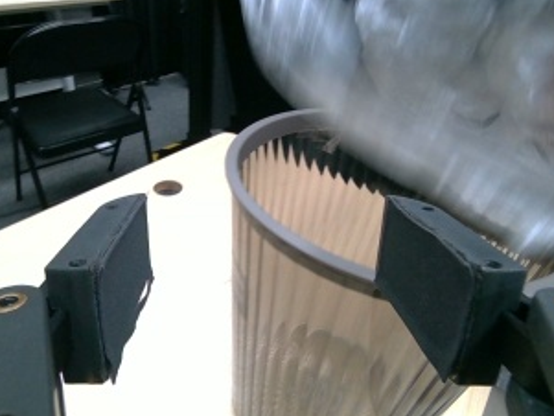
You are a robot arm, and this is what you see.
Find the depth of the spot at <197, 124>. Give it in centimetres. about 187 cm
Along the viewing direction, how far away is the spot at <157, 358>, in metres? about 0.41 m
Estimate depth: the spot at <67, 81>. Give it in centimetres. about 196 cm
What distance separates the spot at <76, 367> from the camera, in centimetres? about 7 cm
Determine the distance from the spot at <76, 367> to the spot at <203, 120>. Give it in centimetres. about 186 cm
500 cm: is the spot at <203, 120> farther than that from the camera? no
